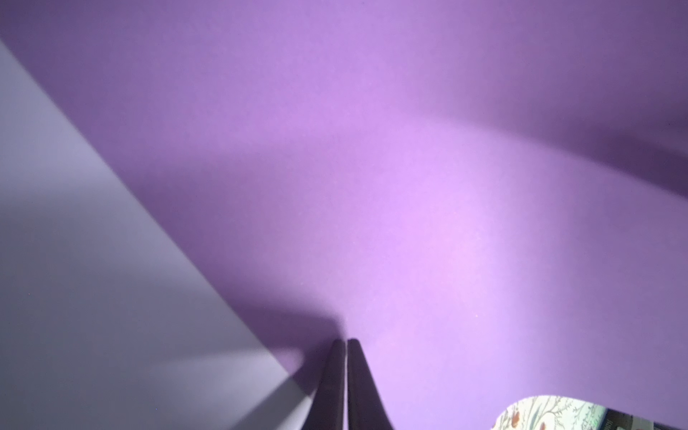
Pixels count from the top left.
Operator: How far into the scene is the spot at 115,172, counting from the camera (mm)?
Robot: 61 mm
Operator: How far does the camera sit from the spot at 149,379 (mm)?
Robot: 67 mm
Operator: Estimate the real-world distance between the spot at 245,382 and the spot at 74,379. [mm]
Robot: 42 mm
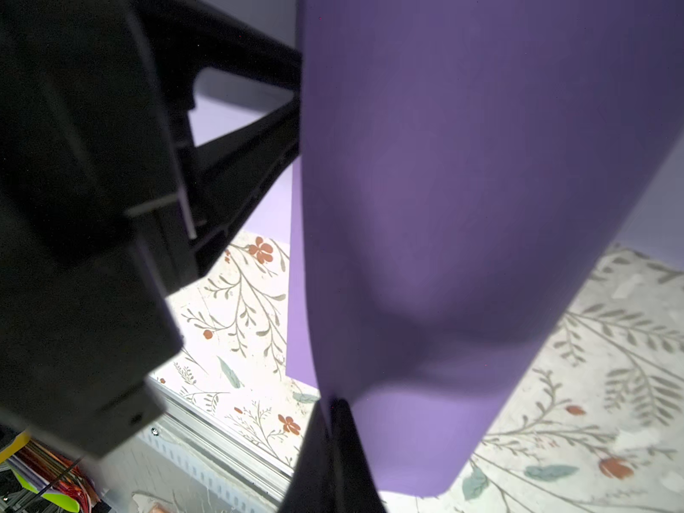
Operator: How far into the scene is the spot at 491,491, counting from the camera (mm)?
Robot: 166 mm
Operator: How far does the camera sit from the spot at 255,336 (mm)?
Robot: 191 mm
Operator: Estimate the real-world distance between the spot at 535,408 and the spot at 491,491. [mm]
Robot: 65 mm
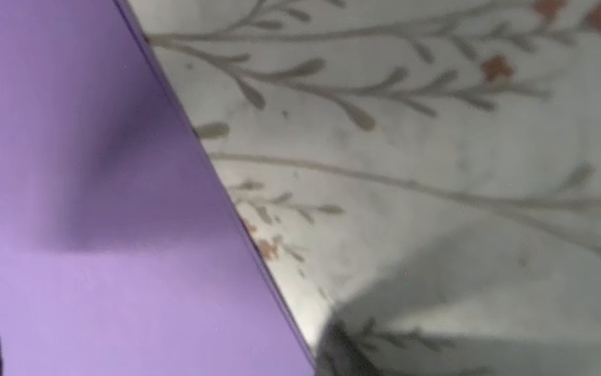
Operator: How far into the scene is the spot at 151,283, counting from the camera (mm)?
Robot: 106 mm
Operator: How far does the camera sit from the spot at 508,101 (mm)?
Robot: 82 mm
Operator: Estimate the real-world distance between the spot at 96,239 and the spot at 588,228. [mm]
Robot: 90 mm
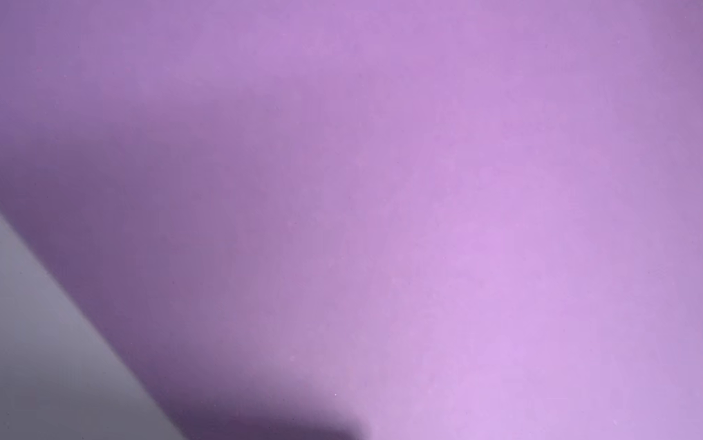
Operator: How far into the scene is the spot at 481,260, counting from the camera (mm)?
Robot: 104 mm
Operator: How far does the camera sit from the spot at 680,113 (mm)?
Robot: 152 mm
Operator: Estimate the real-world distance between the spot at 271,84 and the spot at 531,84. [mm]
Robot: 65 mm
